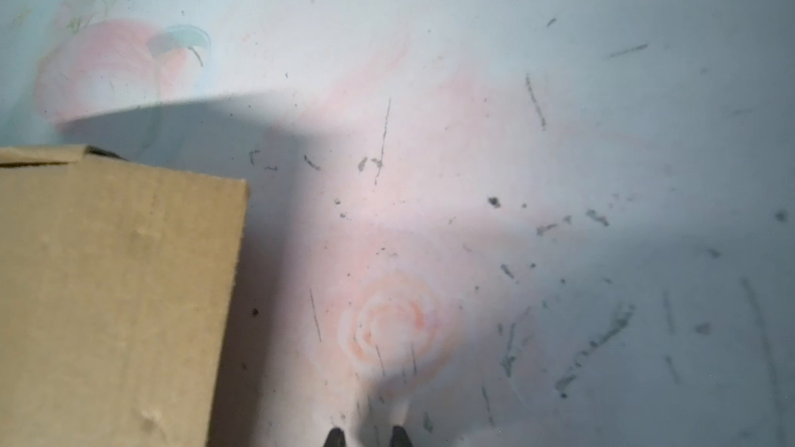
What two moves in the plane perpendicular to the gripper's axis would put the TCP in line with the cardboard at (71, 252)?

84 millimetres to the left, 49 millimetres up.

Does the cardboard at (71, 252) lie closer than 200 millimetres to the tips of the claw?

Yes.

